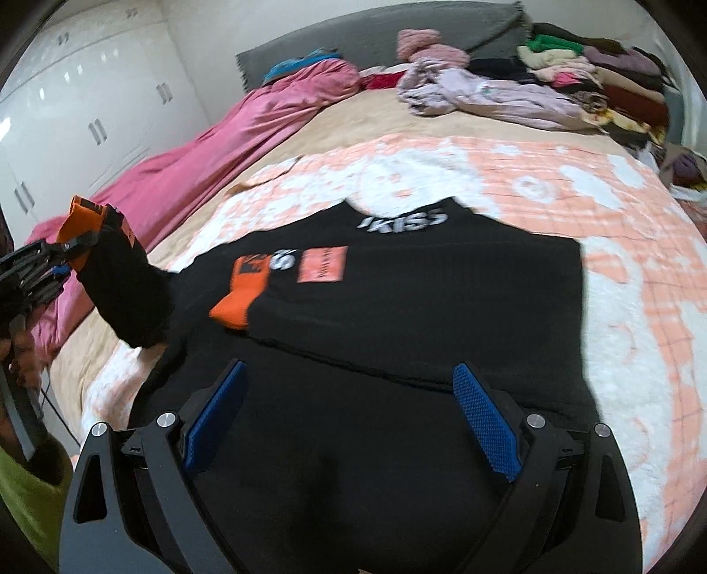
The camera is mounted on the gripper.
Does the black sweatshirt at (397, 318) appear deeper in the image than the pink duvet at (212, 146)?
no
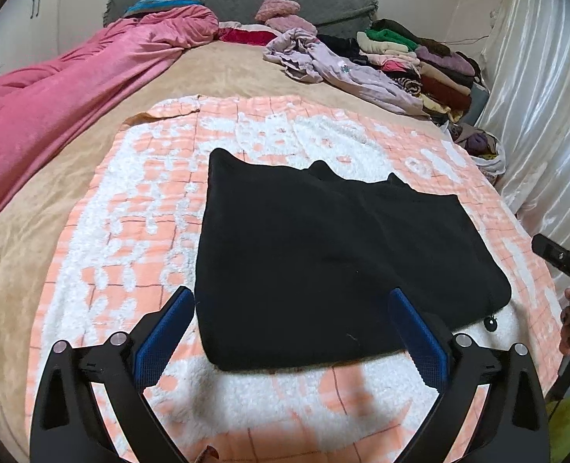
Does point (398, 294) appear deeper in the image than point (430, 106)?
no
